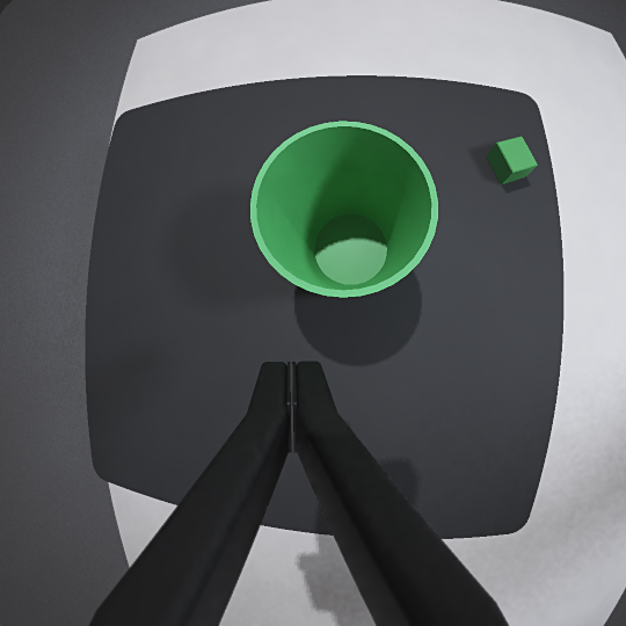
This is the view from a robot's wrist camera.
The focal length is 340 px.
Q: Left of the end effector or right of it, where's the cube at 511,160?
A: right
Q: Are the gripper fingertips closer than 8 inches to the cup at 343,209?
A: yes
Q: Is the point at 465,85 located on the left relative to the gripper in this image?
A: no
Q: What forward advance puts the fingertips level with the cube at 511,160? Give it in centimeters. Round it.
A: approx. 12 centimeters
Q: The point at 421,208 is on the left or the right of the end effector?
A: right
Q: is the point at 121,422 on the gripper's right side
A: no
